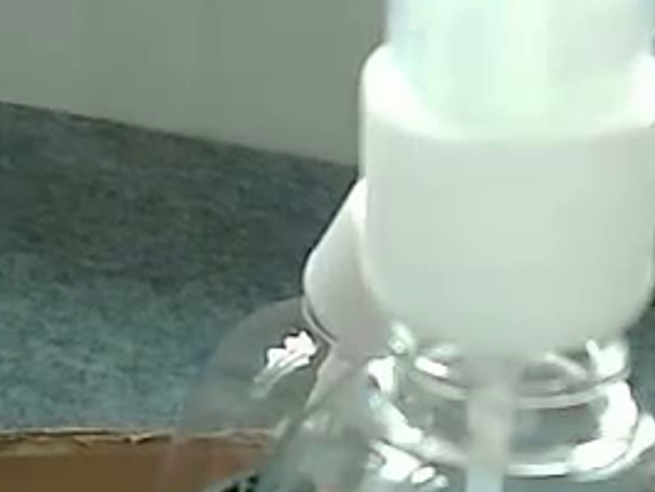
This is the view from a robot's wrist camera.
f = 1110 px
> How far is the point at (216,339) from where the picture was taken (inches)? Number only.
12.9
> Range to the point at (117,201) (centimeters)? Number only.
37.2
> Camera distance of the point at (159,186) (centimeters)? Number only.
39.0
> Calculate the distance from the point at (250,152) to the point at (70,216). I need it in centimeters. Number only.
10.1
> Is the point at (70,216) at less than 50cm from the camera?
yes
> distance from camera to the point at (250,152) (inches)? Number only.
17.3
